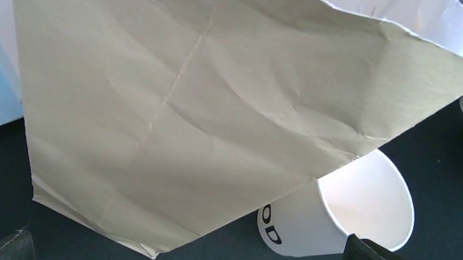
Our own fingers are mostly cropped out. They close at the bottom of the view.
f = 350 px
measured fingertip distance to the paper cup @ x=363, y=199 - 23.2 cm
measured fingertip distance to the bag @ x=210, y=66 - 5.4 cm
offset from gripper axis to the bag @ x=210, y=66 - right by 0.6 cm; up by 4.6 cm
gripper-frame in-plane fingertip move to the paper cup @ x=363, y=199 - right by 14.0 cm; down by 9.5 cm
